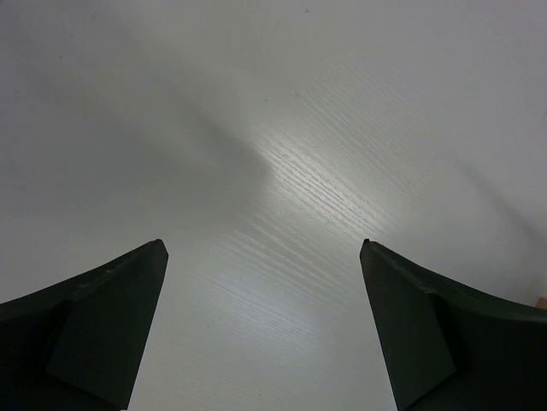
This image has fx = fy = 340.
Relative to the camera, the point at (393, 154) sits at a depth of 0.246 meters.
Relative to the camera, the point at (469, 370) sits at a depth of 0.065 meters.
Relative to the camera, the point at (128, 243) sits at a depth of 0.221 meters.
Relative to the camera, the point at (96, 140) sits at a depth of 0.200 meters.
Relative to the camera, the point at (151, 357) sits at a depth of 0.249 meters.
